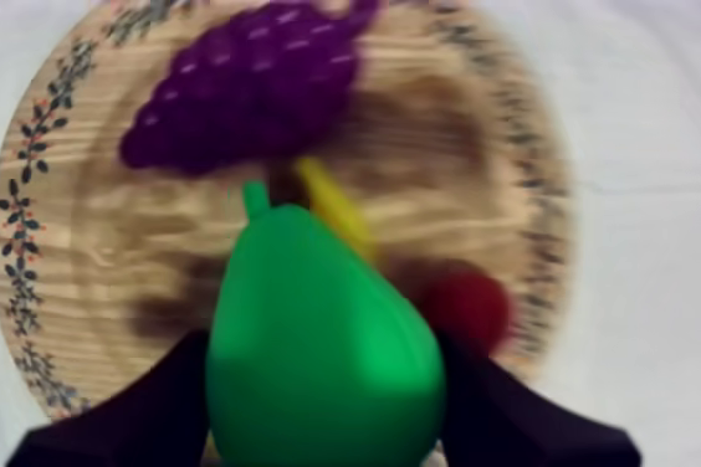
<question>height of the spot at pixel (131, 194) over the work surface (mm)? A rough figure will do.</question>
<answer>It's 0 mm up.</answer>
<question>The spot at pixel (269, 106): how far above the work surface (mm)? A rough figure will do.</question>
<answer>Its height is 41 mm.</answer>
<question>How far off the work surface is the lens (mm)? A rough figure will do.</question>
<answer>It's 224 mm up.</answer>
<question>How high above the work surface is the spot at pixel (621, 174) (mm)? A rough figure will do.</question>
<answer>Its height is 0 mm.</answer>
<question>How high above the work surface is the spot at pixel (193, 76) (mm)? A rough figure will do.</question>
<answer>Its height is 38 mm.</answer>
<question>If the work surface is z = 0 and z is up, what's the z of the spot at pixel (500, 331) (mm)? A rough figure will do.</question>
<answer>Its height is 40 mm.</answer>
